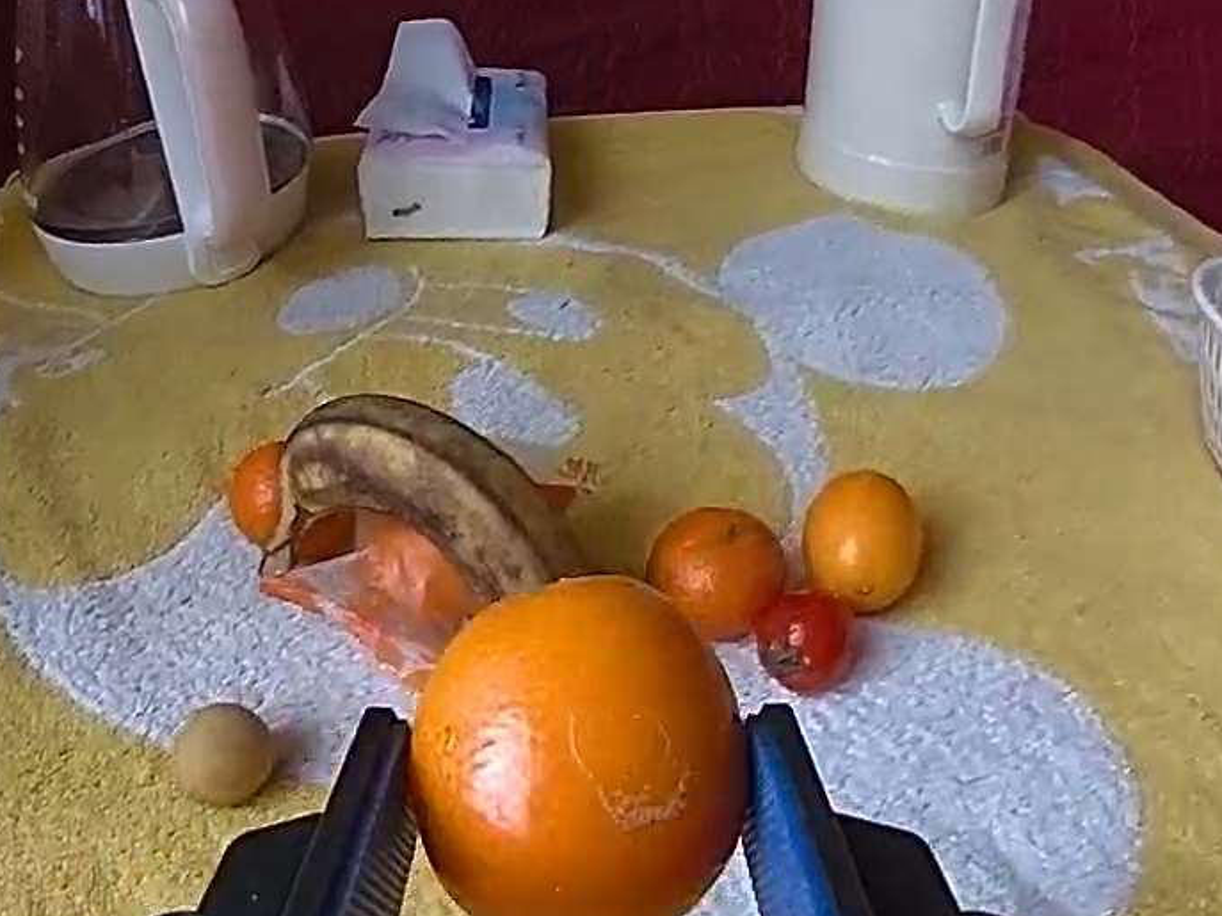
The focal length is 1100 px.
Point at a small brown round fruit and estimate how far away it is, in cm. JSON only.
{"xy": [228, 753], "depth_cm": 26.3}
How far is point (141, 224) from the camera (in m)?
0.477
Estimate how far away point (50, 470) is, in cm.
37.7
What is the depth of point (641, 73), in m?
1.060
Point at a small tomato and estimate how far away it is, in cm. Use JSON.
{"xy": [803, 641], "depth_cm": 29.5}
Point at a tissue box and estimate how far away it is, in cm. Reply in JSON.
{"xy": [456, 148], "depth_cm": 51.4}
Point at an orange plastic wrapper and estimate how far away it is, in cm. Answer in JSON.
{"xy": [376, 593], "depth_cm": 29.8}
